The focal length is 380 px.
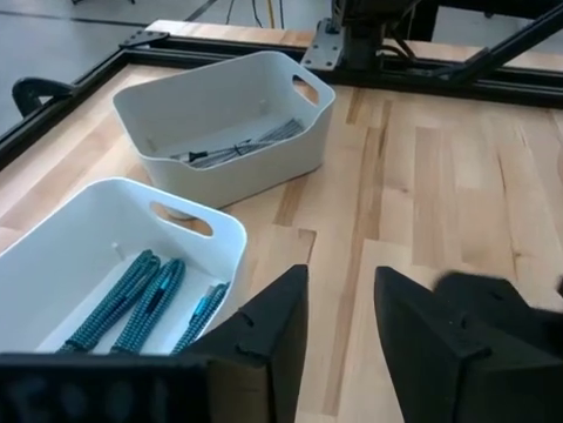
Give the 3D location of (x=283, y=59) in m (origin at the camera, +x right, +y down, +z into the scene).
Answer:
(0.003, -0.182, 0.456)

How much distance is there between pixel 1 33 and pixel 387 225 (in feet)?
12.06

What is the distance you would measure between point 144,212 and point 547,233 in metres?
0.36

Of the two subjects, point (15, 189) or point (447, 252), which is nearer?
point (447, 252)

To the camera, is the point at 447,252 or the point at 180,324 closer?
the point at 180,324

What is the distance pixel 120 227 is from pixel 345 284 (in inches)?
7.59

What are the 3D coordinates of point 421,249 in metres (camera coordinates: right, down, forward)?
(0.127, 0.035, 0.338)

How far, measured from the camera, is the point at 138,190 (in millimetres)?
297

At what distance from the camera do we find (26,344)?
27.9 centimetres

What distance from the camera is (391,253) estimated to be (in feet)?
1.10

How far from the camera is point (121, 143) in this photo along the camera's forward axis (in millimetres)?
470

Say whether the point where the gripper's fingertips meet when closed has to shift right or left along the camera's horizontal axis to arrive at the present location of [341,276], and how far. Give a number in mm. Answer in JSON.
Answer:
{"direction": "right", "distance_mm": 36}

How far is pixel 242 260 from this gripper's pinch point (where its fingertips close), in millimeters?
148

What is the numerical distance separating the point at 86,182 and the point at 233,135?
0.566 ft

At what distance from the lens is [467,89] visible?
509 mm

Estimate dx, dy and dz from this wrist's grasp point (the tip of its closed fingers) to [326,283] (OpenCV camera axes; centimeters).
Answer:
(2.2, 4.1, 21.0)

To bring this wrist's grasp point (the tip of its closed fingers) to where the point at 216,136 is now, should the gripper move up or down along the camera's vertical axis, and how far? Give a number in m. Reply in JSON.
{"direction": "up", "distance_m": 0.111}

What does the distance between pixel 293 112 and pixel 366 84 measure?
0.14m

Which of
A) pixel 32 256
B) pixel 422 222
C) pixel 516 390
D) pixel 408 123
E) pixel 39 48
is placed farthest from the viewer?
pixel 39 48

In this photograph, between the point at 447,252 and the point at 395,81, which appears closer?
the point at 447,252

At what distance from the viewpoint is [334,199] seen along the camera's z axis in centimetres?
38.8

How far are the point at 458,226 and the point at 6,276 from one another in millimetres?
363

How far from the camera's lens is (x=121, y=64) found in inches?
24.22

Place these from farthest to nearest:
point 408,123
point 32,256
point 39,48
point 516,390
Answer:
point 39,48, point 408,123, point 32,256, point 516,390

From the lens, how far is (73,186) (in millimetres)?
419

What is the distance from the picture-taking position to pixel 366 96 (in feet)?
1.73

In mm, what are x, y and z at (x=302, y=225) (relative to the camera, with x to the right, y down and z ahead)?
(20, 13, 366)
